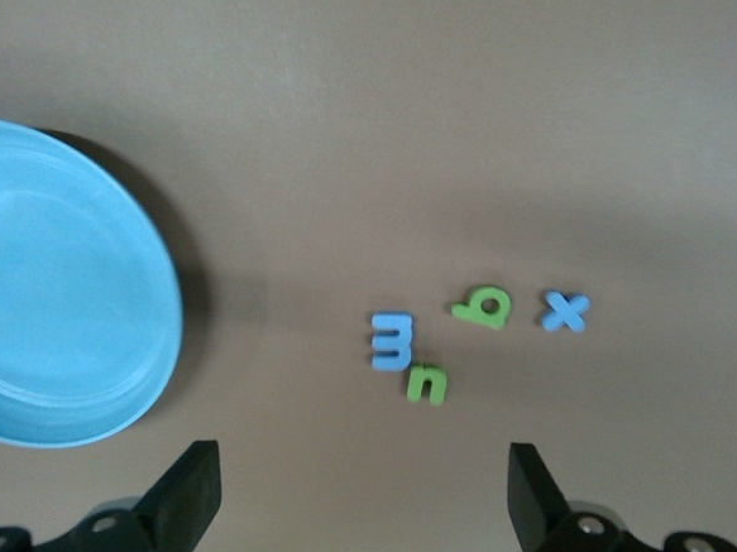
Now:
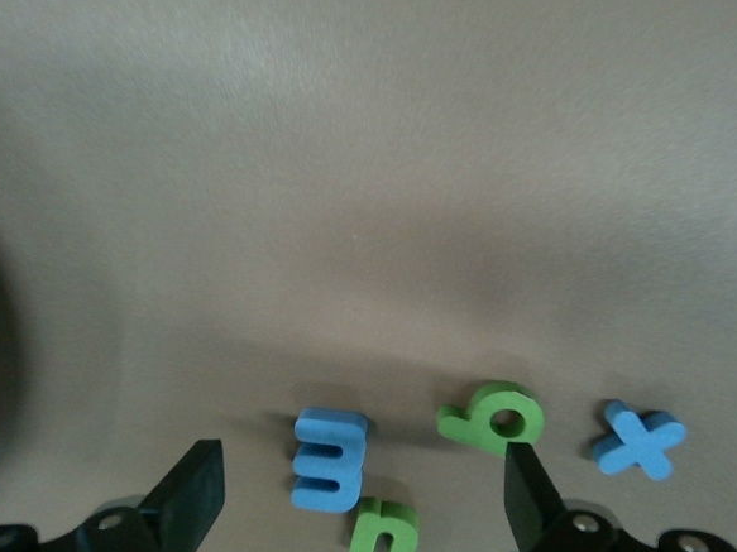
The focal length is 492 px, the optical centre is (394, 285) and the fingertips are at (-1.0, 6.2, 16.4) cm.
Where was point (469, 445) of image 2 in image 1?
[470, 321]
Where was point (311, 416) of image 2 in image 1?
[380, 314]
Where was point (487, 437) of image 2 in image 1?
[479, 315]
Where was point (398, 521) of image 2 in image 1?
[434, 370]
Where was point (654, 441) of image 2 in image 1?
[573, 309]
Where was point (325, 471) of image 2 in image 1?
[390, 346]
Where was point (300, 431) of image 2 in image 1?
[375, 323]
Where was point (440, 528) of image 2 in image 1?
[459, 372]
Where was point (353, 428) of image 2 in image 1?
[404, 319]
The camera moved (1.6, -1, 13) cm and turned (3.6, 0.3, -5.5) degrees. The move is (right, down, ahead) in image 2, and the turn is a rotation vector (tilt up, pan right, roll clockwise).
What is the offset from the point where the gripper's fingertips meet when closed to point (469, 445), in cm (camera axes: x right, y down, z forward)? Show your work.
Same point in image 1: (470, 321)
Lens distortion: small
With the camera's turn undone = (470, 321) rotated by (-3.6, -0.3, 5.5) degrees = (463, 359)
Parallax in y = 359 − 445 = -86 px
Pixels from centre = 359 − 285 = 74 px
Depth = (focal length × move down − pixels from centre × move ahead) / parallax = (492 × (-1) − 74 × 13) / (-86) = (-492 − 962) / (-86) = -1454 / (-86) = 16.9 cm
Right of the camera = (x − centre x) × depth / focal length = (469 − 394) × 16.9 / 492 = 2.6 cm
Down from the camera = (y − centre y) × depth / focal length = (445 − 285) × 16.9 / 492 = 5.5 cm
Offset = (right, down, depth) − fingertips = (2.6, 5.5, 16.9) − (-1.0, 6.2, 16.4) = (3.6, -0.7, 0.5) cm
Is that point where the fingertips would close? maybe
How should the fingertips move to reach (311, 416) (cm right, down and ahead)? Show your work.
Same point in image 1: (380, 314)
Lens distortion: small
With the camera's turn undone = (380, 314) rotated by (-3.6, -0.3, 5.5) degrees = (373, 344)
Parallax in y = 344 − 416 = -72 px
Pixels from centre = 344 − 285 = 59 px
Depth = (focal length × move down − pixels from centre × move ahead) / parallax = (492 × (-1) − 59 × 13) / (-72) = (-492 − 767) / (-72) = -1259 / (-72) = 17.5 cm
Right of the camera = (x − centre x) × depth / focal length = (311 − 394) × 17.5 / 492 = -3.0 cm
Down from the camera = (y − centre y) × depth / focal length = (416 − 285) × 17.5 / 492 = 4.7 cm
Offset = (right, down, depth) − fingertips = (-3.0, 4.7, 17.5) − (-1.0, 6.2, 16.4) = (-2.0, -1.5, 1.1) cm
Is that point where the fingertips would close? maybe
